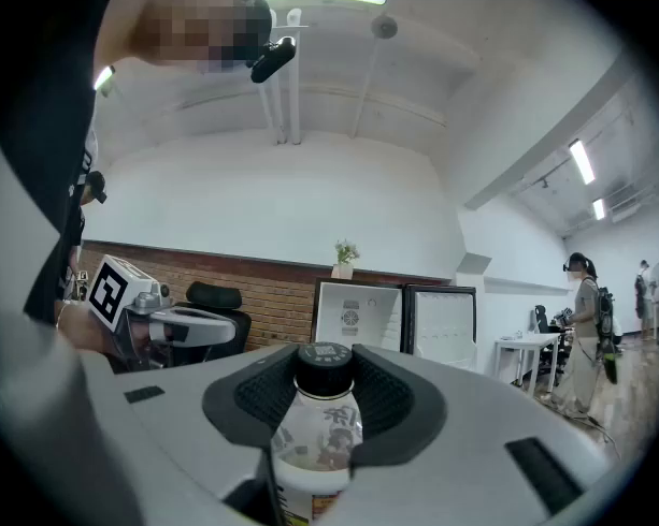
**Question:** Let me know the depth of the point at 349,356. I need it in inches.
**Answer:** Around 3.6in.

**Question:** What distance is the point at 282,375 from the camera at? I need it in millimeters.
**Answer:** Somewhere near 83mm.

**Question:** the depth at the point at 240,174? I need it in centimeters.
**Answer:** I'd say 139.4cm.

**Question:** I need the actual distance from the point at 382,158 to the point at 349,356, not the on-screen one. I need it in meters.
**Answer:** They're about 2.100m apart.

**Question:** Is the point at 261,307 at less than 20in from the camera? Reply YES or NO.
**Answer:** NO

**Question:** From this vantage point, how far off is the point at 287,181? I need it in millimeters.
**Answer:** I'd estimate 1416mm.

